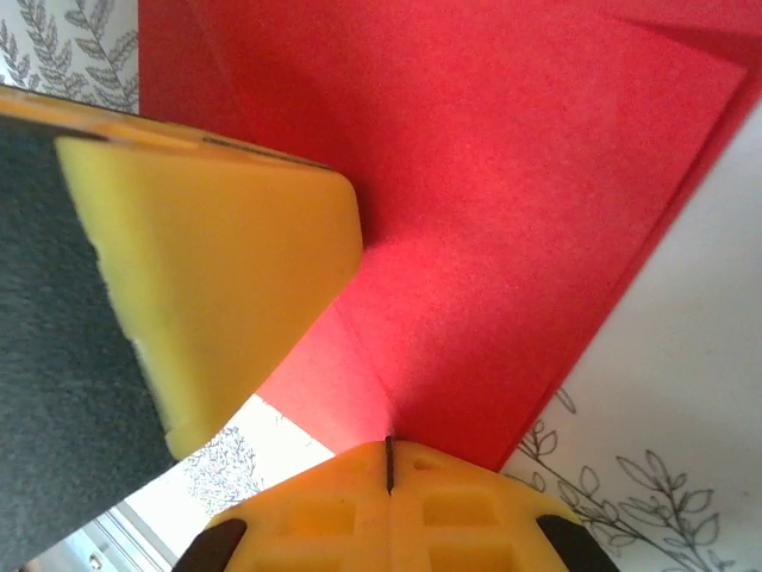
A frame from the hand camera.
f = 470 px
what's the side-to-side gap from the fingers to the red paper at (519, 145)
From here, 0.015 metres right.
